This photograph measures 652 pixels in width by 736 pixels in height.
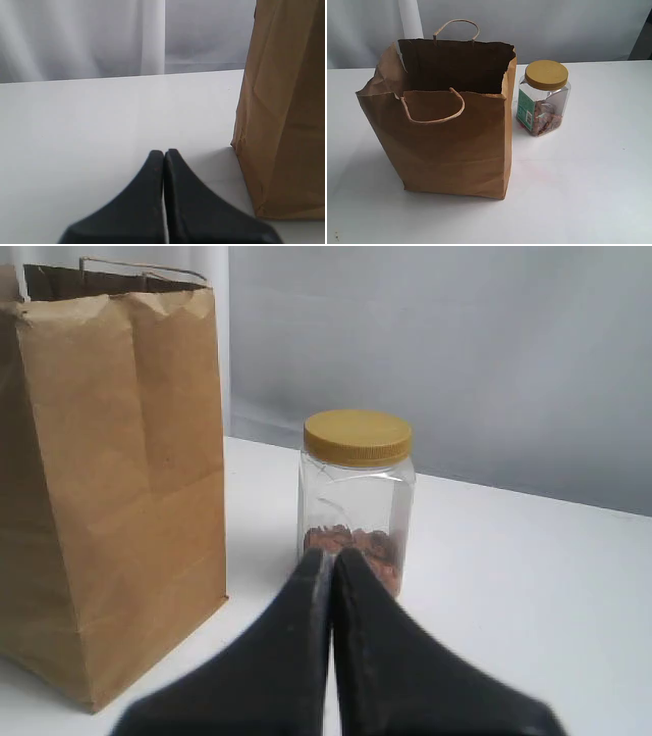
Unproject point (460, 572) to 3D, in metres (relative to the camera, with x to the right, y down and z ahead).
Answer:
(0.139, 0.105, 0.518)

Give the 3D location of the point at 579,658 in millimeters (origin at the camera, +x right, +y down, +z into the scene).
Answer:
(209, 155, 418)

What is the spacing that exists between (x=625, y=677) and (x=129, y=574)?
0.39 m

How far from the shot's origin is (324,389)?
910 mm

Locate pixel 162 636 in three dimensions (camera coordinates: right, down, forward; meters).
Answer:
(-0.125, 0.127, 0.388)

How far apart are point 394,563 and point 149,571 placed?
0.680 feet

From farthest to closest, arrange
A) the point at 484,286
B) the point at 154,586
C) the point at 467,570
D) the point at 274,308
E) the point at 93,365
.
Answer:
the point at 274,308
the point at 484,286
the point at 467,570
the point at 154,586
the point at 93,365

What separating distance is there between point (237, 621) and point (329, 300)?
0.58 metres

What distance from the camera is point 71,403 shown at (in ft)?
0.91

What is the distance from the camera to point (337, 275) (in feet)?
2.66

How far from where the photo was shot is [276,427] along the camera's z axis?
992 mm

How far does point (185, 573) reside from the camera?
0.39 metres

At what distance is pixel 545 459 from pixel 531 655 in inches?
17.41

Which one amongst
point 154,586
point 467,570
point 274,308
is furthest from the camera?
point 274,308

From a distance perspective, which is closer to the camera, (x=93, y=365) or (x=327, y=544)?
(x=93, y=365)

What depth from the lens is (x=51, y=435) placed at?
0.27m

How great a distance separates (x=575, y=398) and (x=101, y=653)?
688 millimetres

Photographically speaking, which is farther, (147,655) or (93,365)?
(147,655)

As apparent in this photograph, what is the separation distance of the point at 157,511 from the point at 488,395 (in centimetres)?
59.1

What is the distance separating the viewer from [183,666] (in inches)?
15.32

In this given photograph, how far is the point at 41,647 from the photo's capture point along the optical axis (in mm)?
348

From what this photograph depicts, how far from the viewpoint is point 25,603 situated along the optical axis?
33.6 cm

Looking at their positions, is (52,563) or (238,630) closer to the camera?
(52,563)
